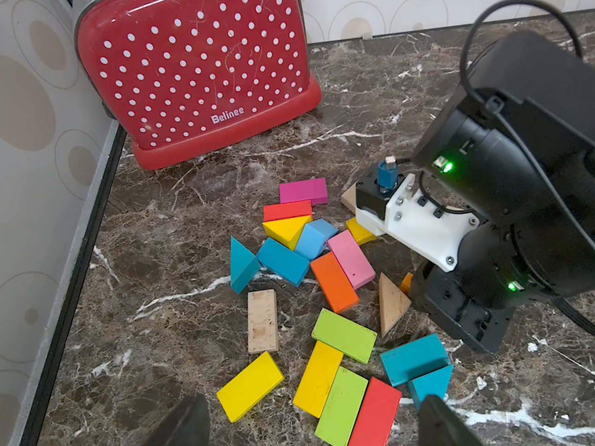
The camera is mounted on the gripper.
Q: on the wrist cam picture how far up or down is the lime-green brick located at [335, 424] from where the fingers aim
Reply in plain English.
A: Estimate: 17.7 cm down.
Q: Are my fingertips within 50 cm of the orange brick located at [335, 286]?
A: yes
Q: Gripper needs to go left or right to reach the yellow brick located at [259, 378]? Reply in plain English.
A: Looks like left.
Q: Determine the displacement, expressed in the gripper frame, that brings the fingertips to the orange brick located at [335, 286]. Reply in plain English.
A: The gripper should go 2.9 cm right, 10.6 cm down and 21.2 cm forward.
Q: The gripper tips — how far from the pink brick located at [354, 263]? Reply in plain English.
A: Around 25.3 cm, I'd say.
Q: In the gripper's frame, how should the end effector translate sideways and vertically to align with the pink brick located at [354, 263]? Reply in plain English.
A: The sideways and vertical offset from the gripper's axis to the pink brick located at [354, 263] is 5.1 cm right and 9.0 cm down.
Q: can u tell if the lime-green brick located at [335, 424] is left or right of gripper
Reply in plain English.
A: Pretty sure it's right.
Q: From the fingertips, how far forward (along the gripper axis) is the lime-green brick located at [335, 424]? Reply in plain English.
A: 11.4 cm or so.
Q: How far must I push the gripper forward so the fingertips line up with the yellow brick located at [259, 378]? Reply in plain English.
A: About 14.8 cm.
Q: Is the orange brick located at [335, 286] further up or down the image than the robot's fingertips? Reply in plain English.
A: The orange brick located at [335, 286] is further up in the image.
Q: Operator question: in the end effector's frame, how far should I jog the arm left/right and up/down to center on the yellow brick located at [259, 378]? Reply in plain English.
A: Shift 4.8 cm left and 16.2 cm down.
